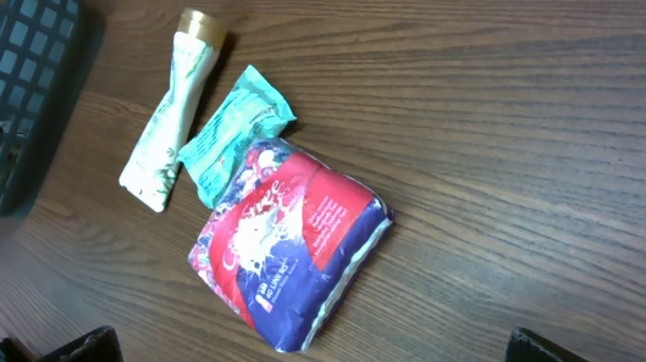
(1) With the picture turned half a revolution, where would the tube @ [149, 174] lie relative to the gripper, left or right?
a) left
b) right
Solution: b)
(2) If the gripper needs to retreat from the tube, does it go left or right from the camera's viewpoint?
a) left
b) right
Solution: b)
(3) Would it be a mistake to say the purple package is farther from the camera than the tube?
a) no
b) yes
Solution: b)
